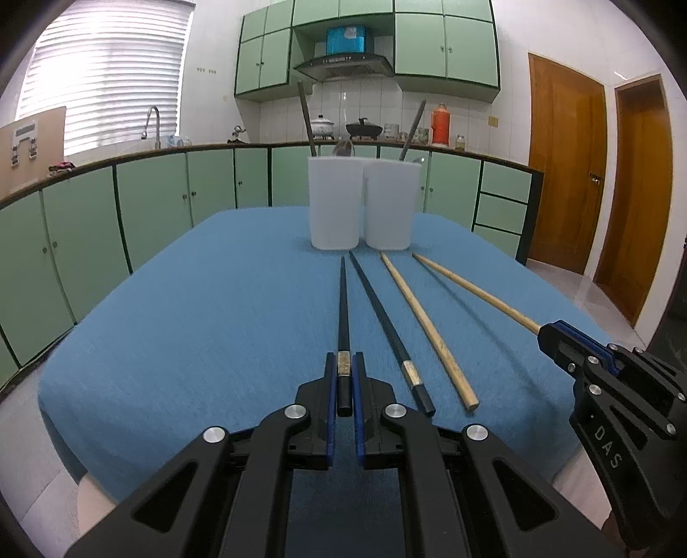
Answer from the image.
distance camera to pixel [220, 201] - 1.607 metres
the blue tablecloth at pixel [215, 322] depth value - 0.193 metres
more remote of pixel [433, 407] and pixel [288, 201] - pixel [288, 201]
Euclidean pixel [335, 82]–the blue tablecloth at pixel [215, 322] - 2.657 metres
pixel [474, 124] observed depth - 1.701 metres
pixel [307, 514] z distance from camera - 0.080 metres
